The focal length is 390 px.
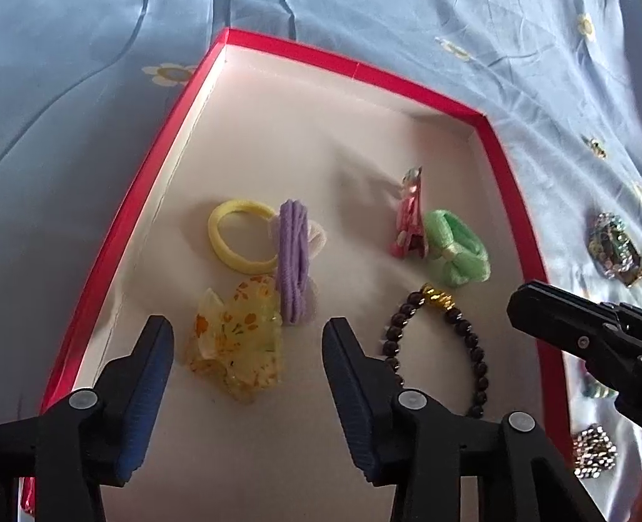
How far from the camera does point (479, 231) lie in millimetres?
230

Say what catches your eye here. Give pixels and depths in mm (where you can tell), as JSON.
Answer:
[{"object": "bow", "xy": [456, 249], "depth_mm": 192}, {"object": "sparkly brooch", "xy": [616, 249]}, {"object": "purple hair tie", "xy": [295, 262]}, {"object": "yellow hair tie", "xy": [237, 238]}, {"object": "dark beaded bracelet", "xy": [441, 349]}, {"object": "shallow red-rimmed box", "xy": [115, 268], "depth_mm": 126}]

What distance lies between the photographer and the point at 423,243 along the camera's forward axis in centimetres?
19.2

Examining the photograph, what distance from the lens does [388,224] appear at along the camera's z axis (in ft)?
0.682

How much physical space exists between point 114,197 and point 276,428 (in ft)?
0.400

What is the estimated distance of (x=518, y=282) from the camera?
0.686 feet

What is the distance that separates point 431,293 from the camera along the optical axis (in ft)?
0.606

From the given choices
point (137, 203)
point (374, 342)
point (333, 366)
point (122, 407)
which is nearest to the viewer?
point (122, 407)

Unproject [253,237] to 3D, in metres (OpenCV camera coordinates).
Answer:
(-0.031, -0.011, 0.174)

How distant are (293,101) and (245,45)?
0.055 meters

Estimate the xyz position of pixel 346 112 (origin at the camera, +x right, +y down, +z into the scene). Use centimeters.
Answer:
(1.9, -10.0, 24.9)

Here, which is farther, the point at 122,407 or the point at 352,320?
the point at 352,320

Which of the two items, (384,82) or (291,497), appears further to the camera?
(384,82)

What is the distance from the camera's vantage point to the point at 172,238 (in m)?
0.159

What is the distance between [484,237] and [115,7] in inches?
14.24

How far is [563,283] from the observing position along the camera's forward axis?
236 millimetres

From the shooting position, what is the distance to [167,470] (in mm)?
113

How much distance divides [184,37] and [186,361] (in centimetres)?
26.5
